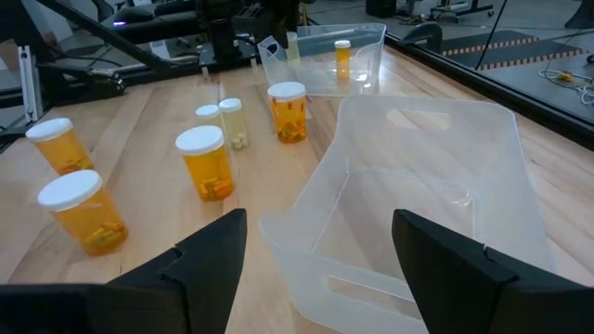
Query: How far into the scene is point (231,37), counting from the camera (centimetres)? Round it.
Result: 64
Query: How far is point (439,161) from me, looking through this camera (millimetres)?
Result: 296
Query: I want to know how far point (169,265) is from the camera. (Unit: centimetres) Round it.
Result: 6
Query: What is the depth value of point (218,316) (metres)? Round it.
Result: 0.08
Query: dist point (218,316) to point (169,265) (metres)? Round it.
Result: 0.02
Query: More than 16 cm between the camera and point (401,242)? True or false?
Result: false
